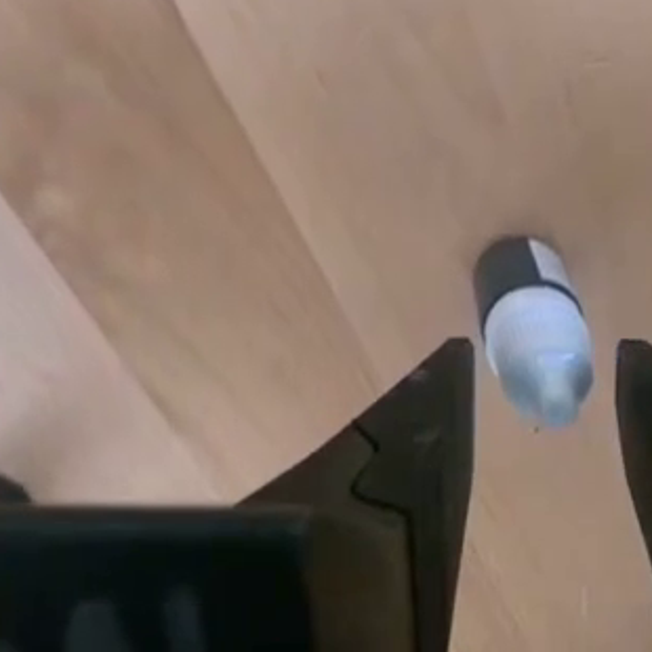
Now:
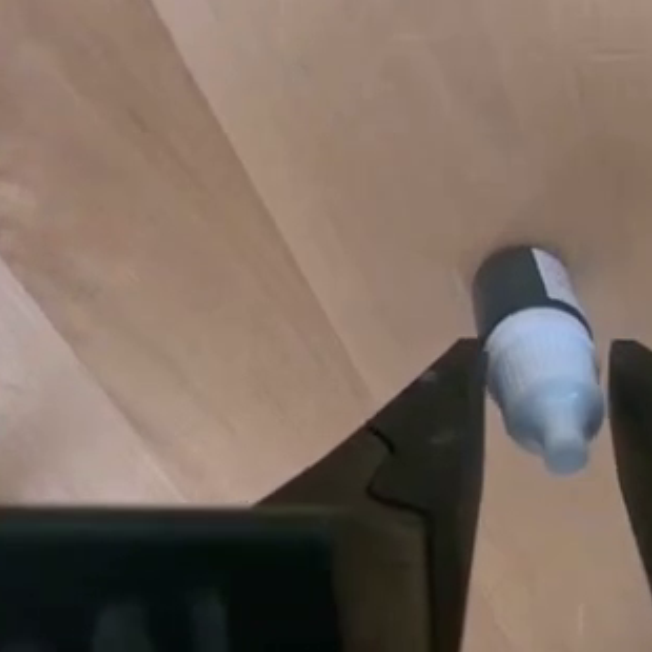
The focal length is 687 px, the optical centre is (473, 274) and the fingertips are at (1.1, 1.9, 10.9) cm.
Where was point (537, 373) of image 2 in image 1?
[530, 341]
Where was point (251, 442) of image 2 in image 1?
[268, 423]
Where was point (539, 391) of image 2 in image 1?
[532, 357]
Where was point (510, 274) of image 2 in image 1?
[507, 261]
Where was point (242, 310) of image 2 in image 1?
[261, 298]
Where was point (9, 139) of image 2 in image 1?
[56, 149]
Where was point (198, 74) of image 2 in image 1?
[226, 89]
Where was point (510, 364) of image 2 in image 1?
[505, 335]
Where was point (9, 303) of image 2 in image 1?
[52, 298]
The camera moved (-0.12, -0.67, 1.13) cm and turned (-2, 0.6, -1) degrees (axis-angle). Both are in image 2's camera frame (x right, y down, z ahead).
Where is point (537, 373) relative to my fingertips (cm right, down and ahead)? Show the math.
Same point in image 1: (530, 341)
Lens distortion: small
Without the rotation = (530, 341) rotated by (2, -0.6, 1) degrees = (522, 318)
Shift in y = 318 - 373 = -55 px
Pixels from centre = 318 - 274 = 44 px
Depth = (focal length * move down - pixels from centre * move ahead) / shift = (687 * (-0.67) - 44 * 1.13) / (-55) = (-460.29 - 49.72) / (-55) = -510.01 / (-55) = 9.3 cm
Right of the camera = (x - centre x) * depth / focal length = (537 - 473) * 9.3 / 687 = 0.9 cm
Down from the camera = (y - centre y) * depth / focal length = (373 - 274) * 9.3 / 687 = 1.3 cm
From the fingertips = (right, down, depth) - fingertips = (0.9, 1.3, 9.3) - (1.1, 1.9, 10.9) = (-0.2, -0.6, -1.6) cm
Between the fingers? maybe
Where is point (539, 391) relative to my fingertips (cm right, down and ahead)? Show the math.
Same point in image 1: (532, 357)
Lens distortion: small
Without the rotation = (532, 357) rotated by (2, -0.6, 1) degrees = (523, 334)
Shift in y = 334 - 391 = -57 px
Pixels from centre = 334 - 274 = 60 px
Depth = (focal length * move down - pixels from centre * move ahead) / shift = (687 * (-0.67) - 60 * 1.13) / (-57) = (-460.29 - 67.8) / (-57) = -528.09 / (-57) = 9.3 cm
Right of the camera = (x - centre x) * depth / focal length = (539 - 473) * 9.3 / 687 = 0.9 cm
Down from the camera = (y - centre y) * depth / focal length = (391 - 274) * 9.3 / 687 = 1.6 cm
From the fingertips = (right, down, depth) - fingertips = (0.9, 1.6, 9.3) - (1.1, 1.9, 10.9) = (-0.2, -0.3, -1.6) cm
Between the fingers? yes
